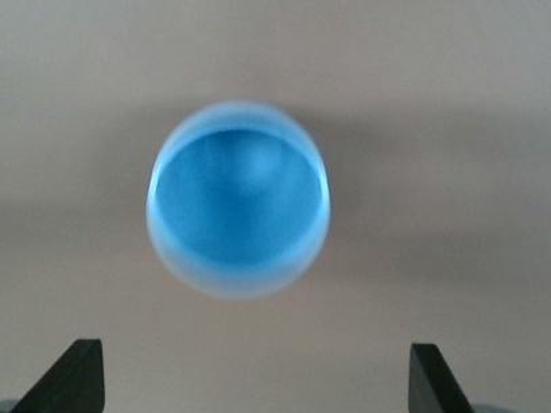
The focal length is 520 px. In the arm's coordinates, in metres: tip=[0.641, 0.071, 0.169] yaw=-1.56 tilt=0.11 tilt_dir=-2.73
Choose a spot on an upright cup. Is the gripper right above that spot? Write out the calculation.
Upright cup: at (240, 197)
Where the gripper would land: (264, 212)
Gap right in the image ~ -0.015 m
Gap up in the image ~ 0.006 m
Image right, in the arm's axes = (cos(yaw), sin(yaw)) = (cos(-1.56), sin(-1.56)) = (0.011, -1.000)
Image up, in the arm's axes = (-sin(yaw), cos(yaw)) = (1.000, 0.011)
Move = gap right * image right + gap up * image up = -0.015 * (0.011, -1.000) + 0.006 * (1.000, 0.011) = (0.006, 0.015) m
Goal = tip + move = (0.641, 0.071) + (0.006, 0.015) = (0.647, 0.086) m
Distance to move = sqrt(0.006**2 + 0.015**2) = 0.016 m
Lined up (within 0.02 m)? 0.016 < 0.02, so yes
